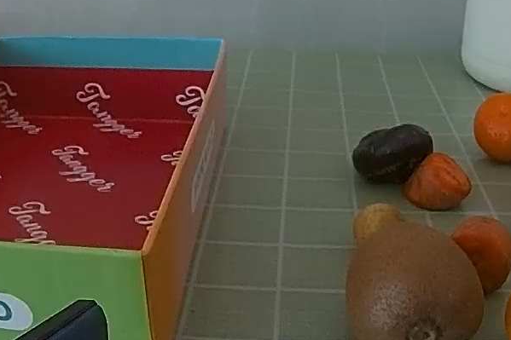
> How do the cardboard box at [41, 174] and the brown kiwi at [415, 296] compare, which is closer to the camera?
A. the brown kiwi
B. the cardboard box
A. the brown kiwi
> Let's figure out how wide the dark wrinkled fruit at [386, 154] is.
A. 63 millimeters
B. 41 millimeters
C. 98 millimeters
B. 41 millimeters
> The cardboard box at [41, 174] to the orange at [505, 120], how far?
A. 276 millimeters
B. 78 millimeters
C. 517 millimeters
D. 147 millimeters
A. 276 millimeters
